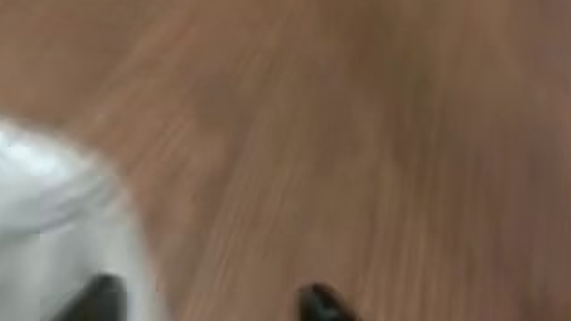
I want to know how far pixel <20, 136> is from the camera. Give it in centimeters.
24.8 centimeters

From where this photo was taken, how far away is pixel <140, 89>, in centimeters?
29.0 centimeters

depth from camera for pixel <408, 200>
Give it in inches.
14.0 inches

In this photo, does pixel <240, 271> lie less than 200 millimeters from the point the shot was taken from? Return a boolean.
false

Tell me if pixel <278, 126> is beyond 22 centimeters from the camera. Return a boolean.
true

